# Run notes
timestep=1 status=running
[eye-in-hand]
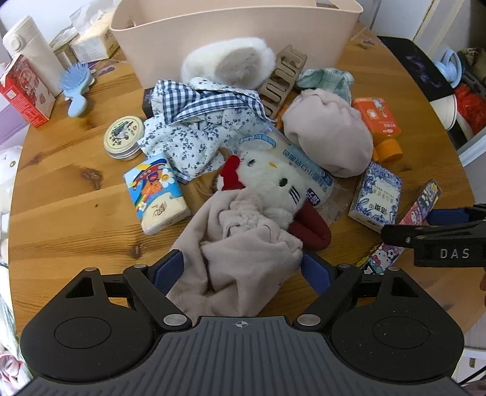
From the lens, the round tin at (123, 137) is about 22 centimeters away.
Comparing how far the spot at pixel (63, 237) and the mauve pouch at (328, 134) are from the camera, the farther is the spot at pixel (63, 237).
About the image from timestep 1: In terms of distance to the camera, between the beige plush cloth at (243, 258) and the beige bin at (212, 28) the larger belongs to the beige bin.
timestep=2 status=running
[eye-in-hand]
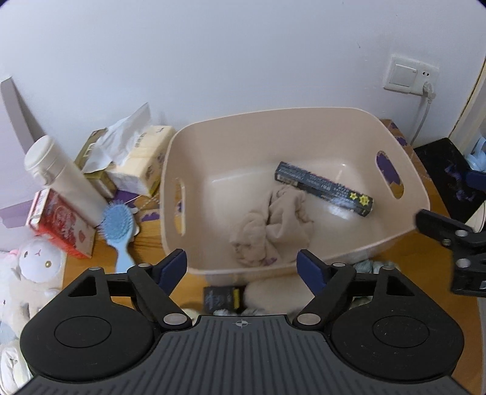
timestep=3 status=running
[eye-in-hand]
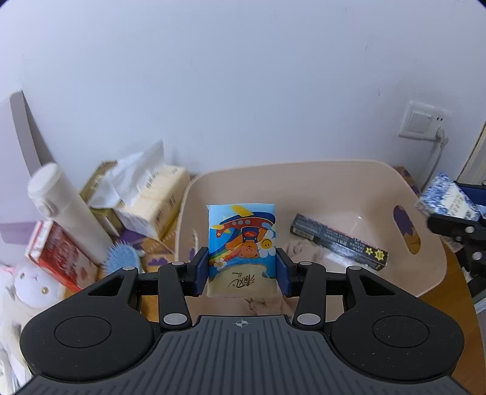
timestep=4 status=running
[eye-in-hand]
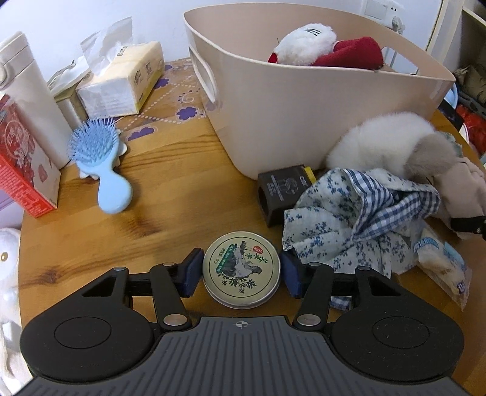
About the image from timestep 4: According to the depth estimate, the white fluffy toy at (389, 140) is 13 centimeters from the camera.
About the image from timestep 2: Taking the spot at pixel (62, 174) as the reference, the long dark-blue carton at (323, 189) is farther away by 10 centimeters.
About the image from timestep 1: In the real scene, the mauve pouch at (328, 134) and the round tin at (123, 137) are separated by 21 centimeters, point to point.
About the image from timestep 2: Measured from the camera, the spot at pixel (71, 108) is 32 centimeters away.
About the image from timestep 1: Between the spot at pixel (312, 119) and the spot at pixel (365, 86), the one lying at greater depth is the spot at pixel (365, 86).
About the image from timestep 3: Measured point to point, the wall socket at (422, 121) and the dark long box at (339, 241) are 30 centimeters apart.
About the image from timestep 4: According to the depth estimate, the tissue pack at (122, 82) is 21 centimeters from the camera.
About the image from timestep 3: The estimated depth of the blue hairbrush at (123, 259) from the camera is 31 centimeters.
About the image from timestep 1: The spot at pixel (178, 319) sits 6 centimeters from the camera.
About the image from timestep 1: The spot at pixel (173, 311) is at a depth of 7 centimeters.
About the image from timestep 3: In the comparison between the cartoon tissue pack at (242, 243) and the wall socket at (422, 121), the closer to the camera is the cartoon tissue pack.
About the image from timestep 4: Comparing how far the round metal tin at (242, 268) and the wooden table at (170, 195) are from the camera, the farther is the wooden table.
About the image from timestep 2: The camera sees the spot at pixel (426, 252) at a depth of 28 centimeters.
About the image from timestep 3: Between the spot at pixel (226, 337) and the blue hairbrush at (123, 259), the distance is 32 centimeters.
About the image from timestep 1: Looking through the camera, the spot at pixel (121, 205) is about 22 centimeters away.
